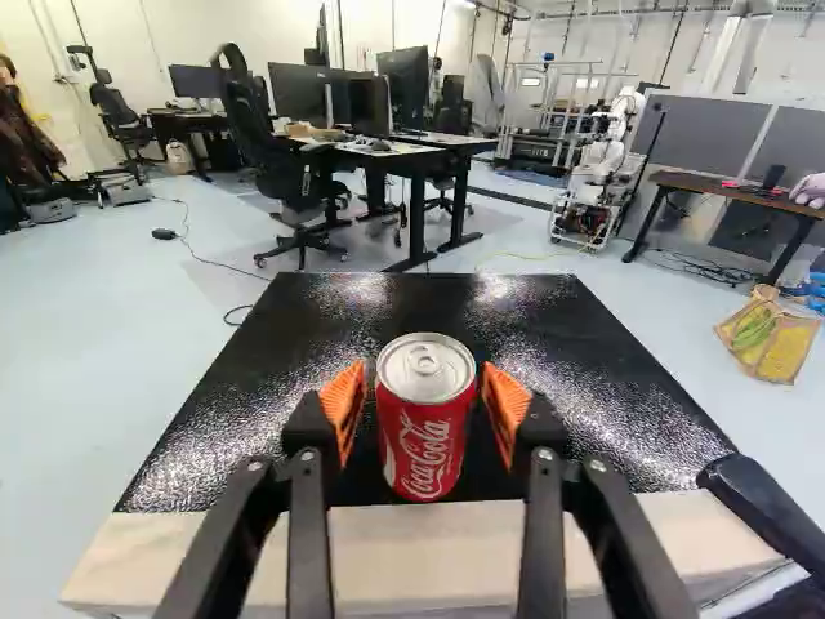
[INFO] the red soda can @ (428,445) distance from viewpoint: 0.165 m
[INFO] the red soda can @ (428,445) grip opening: 0.051 m
